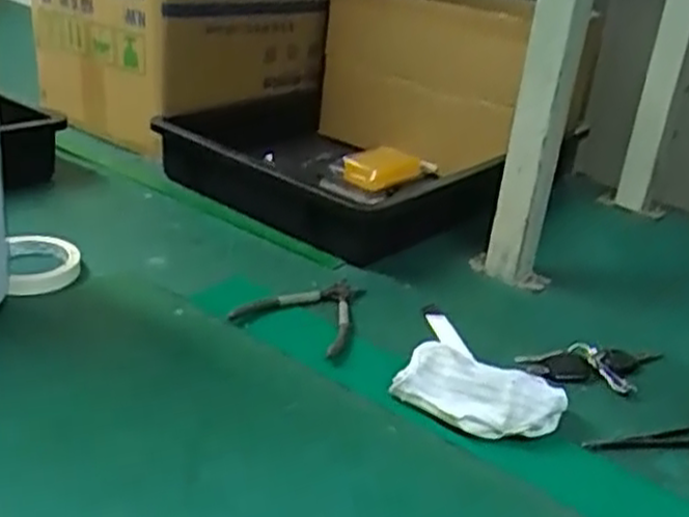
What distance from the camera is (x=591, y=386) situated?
0.684 metres

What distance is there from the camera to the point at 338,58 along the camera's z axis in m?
1.149

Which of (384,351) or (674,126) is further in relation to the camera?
(674,126)

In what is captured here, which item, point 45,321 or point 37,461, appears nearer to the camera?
point 37,461

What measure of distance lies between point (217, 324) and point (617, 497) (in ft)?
1.176

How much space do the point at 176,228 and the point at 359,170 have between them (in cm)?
26.7

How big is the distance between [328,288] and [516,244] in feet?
0.693

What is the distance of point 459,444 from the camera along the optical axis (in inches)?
23.20

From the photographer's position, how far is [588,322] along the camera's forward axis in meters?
0.843

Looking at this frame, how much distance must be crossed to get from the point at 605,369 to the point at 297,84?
2.191 ft

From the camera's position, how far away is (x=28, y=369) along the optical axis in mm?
615

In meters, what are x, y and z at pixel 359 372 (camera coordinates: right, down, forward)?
(0.013, 0.095, 0.658)

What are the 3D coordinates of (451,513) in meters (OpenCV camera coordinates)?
(0.071, 0.169, 0.523)

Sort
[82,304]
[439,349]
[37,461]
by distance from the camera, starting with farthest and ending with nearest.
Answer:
1. [82,304]
2. [439,349]
3. [37,461]

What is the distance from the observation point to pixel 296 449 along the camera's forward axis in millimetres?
563

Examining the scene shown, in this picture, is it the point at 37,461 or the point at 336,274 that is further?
the point at 336,274

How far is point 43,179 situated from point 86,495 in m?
0.536

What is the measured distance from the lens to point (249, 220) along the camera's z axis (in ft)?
2.913

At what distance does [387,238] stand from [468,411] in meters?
0.327

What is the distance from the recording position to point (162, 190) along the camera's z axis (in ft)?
3.110

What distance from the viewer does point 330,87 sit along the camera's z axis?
119.0cm

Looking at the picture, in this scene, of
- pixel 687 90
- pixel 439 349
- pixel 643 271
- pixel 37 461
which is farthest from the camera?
pixel 687 90

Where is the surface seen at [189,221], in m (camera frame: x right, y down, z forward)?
(-0.175, -0.042, 0.881)
